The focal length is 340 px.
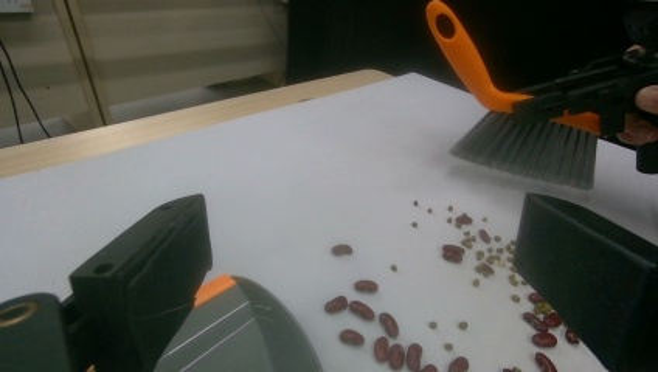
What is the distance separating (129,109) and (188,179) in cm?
129.1

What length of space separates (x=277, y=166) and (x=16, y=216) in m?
0.210

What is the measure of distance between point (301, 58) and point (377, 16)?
42.5 centimetres

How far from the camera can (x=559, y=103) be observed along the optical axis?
0.962 feet

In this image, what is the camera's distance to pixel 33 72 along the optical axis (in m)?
1.074

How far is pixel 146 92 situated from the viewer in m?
1.370

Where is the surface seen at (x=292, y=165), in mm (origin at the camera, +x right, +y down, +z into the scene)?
(-39, -22, 352)

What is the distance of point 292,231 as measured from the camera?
273mm

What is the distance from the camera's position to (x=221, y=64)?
4.993 ft

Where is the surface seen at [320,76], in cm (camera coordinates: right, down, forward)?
(-4.2, -51.1, 156.6)

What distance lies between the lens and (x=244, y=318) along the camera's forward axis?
0.660 feet

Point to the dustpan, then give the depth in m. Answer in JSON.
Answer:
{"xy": [239, 332], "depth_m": 0.195}

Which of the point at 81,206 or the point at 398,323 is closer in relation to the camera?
the point at 398,323

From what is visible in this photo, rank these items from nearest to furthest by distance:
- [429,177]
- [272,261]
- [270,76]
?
[272,261] < [429,177] < [270,76]

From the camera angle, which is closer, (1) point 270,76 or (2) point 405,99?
(2) point 405,99

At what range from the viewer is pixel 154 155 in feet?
1.103

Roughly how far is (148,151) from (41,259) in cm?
14.5

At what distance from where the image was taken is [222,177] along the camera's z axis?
321mm
